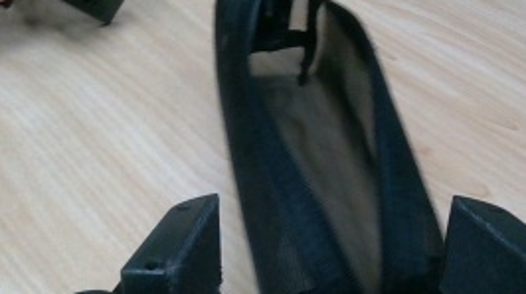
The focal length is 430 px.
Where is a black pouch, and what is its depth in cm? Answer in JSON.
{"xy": [317, 137], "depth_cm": 26.1}
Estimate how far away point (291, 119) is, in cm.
26.9
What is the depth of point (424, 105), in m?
0.29
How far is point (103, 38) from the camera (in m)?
0.32
